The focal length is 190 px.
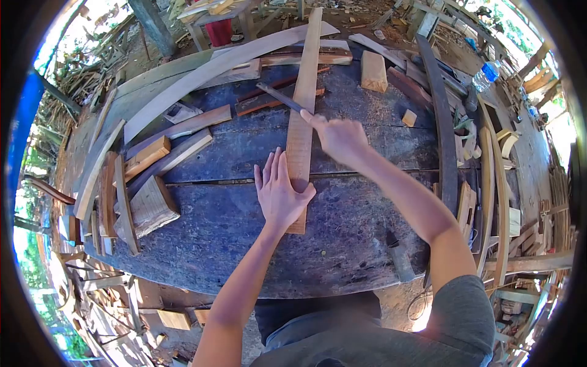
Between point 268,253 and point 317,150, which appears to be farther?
point 317,150

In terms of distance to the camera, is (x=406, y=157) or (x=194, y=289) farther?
(x=406, y=157)

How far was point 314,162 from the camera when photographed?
0.42 m

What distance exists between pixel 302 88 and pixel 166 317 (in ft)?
5.12

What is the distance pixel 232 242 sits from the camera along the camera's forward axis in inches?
15.07

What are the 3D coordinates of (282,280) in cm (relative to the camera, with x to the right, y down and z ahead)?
(-2.9, 20.7, 36.6)

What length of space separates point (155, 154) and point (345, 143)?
1.504 feet

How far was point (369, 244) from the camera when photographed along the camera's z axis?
37.8 cm

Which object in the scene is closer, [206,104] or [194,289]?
[194,289]

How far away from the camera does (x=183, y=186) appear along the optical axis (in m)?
0.41

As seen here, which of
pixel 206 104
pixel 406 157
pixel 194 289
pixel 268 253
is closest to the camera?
pixel 268 253

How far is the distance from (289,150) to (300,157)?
1.14 inches

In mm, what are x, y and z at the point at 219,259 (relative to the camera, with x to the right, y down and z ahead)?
(-171, 170, 375)

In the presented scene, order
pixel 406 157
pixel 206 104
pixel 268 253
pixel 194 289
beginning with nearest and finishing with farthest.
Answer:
pixel 268 253, pixel 194 289, pixel 406 157, pixel 206 104

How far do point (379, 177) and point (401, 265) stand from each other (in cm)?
21.3

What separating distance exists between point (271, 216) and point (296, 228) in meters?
0.06

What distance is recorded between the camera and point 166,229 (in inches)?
15.11

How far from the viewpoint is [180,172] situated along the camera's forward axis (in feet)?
1.36

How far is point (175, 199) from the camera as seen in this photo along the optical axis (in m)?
0.40

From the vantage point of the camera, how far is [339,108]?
0.45 metres

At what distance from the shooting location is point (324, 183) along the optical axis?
40.8 centimetres

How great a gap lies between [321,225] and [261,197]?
0.454ft

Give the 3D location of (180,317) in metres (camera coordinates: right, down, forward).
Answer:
(-0.772, 0.897, 0.848)
